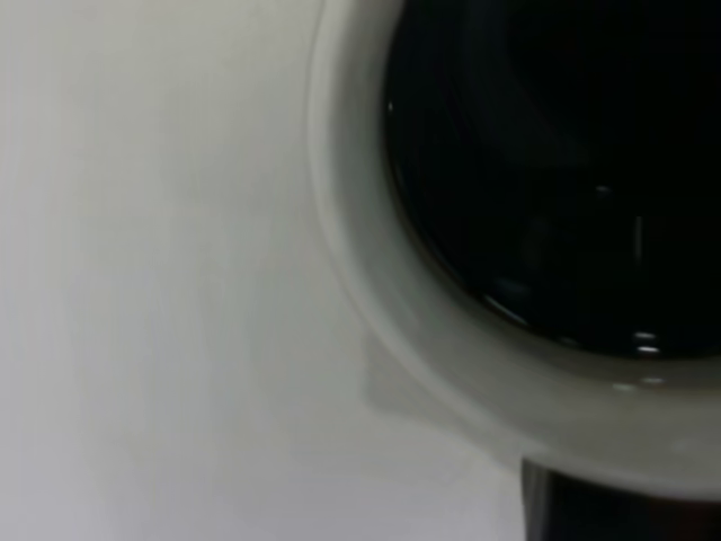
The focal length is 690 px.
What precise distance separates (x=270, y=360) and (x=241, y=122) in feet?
0.233

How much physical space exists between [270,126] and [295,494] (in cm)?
11.6

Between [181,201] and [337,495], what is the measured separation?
0.103m

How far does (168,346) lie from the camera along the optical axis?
0.222 meters

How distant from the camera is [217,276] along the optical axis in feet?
0.681

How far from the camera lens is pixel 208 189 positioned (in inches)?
7.89

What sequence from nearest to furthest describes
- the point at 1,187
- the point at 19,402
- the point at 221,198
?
the point at 221,198 < the point at 1,187 < the point at 19,402

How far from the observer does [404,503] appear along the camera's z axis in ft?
0.708

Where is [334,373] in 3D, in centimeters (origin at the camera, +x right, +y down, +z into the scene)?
(-1.0, 2.8, 20.6)

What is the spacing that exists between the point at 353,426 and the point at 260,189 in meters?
0.076

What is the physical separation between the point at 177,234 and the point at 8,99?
68mm

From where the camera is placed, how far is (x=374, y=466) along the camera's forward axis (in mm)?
211

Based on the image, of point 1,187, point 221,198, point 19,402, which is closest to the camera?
point 221,198

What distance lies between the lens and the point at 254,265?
20.3 cm

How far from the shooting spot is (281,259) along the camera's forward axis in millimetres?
200

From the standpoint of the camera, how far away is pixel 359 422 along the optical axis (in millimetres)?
208

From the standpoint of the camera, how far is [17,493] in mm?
260

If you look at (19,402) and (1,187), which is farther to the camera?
(19,402)

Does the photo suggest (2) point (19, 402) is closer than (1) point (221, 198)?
No

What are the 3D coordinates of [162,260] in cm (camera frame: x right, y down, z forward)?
(-6.3, -0.5, 21.3)

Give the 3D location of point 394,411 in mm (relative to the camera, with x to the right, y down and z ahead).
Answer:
(8, 39, 204)

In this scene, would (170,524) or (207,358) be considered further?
(170,524)
